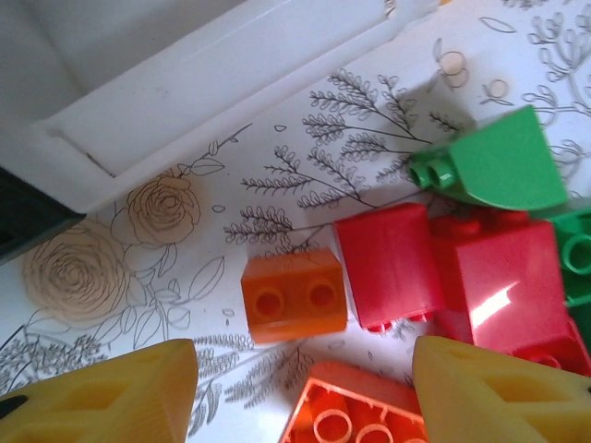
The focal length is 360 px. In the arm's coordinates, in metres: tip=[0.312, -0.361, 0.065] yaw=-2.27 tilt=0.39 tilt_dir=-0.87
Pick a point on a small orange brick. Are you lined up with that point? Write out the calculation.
Small orange brick: pixel (294, 295)
Spot straight below the gripper: (301, 330)
Gap right in the image ≈ -0.002 m
Gap up in the image ≈ 0.012 m
Image right, in the arm's axes = (cos(yaw), sin(yaw)) = (cos(-2.27), sin(-2.27)) = (-0.644, -0.765)
Image up, in the arm's axes = (-sin(yaw), cos(yaw)) = (0.765, -0.644)
Move = gap right · image right + gap up · image up = -0.002 · (-0.644, -0.765) + 0.012 · (0.765, -0.644) = (0.010, -0.006) m
New position = tip + move = (0.312, -0.361) + (0.010, -0.006) = (0.322, -0.367) m
Length of the move = √(0.010² + (-0.006)²) = 0.012 m
Lined up (within 0.02 m)? 0.012 < 0.02, so yes
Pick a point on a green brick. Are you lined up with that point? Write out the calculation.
Green brick: pixel (503, 161)
Spot straight below the gripper: (301, 330)
Gap right in the image ≈ 0.061 m
Gap up in the image ≈ 0.050 m
Image right, in the arm's axes = (cos(yaw), sin(yaw)) = (cos(-2.27), sin(-2.27)) = (-0.644, -0.765)
Image up, in the arm's axes = (-sin(yaw), cos(yaw)) = (0.765, -0.644)
Move = gap right · image right + gap up · image up = 0.061 · (-0.644, -0.765) + 0.050 · (0.765, -0.644) = (-0.001, -0.079) m
New position = tip + move = (0.312, -0.361) + (-0.001, -0.079) = (0.311, -0.440) m
Length of the move = √((-0.001)² + (-0.079)²) = 0.079 m
Lined up (within 0.02 m)? 0.079 ≥ 0.02, so no
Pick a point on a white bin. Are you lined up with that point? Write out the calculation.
White bin: pixel (212, 83)
Spot straight below the gripper: (301, 330)
Gap right in the image ≈ -0.023 m
Gap up in the image ≈ 0.071 m
Image right, in the arm's axes = (cos(yaw), sin(yaw)) = (cos(-2.27), sin(-2.27)) = (-0.644, -0.765)
Image up, in the arm's axes = (-sin(yaw), cos(yaw)) = (0.765, -0.644)
Move = gap right · image right + gap up · image up = -0.023 · (-0.644, -0.765) + 0.071 · (0.765, -0.644) = (0.069, -0.028) m
New position = tip + move = (0.312, -0.361) + (0.069, -0.028) = (0.381, -0.389) m
Length of the move = √(0.069² + (-0.028)²) = 0.074 m
Lined up (within 0.02 m)? 0.074 ≥ 0.02, so no
